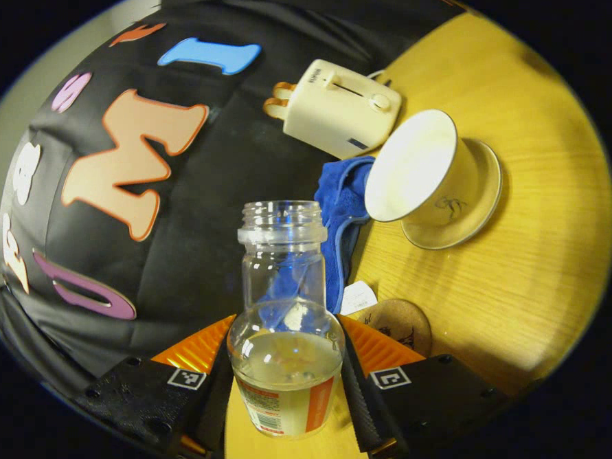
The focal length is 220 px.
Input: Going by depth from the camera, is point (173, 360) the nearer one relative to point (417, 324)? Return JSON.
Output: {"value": true}
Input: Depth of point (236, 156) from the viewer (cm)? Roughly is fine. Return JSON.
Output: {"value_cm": 45}
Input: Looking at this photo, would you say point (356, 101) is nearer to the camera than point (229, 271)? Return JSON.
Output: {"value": true}
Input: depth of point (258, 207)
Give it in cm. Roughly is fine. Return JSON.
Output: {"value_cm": 9}
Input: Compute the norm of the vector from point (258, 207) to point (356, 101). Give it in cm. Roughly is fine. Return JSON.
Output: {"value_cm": 28}
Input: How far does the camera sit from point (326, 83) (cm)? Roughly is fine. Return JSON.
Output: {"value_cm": 24}
